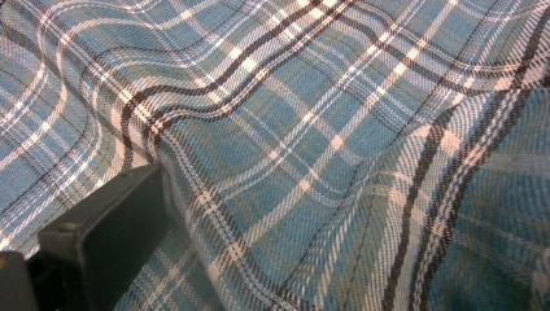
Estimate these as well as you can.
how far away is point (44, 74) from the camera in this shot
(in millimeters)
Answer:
125 mm.
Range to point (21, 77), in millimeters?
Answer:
123 mm.
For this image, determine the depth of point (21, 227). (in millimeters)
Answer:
96 mm.
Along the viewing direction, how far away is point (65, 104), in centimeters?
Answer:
12.0 cm.
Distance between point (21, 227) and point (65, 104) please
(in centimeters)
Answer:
5.2 cm.
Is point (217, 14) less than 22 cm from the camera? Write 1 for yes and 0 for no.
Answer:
1
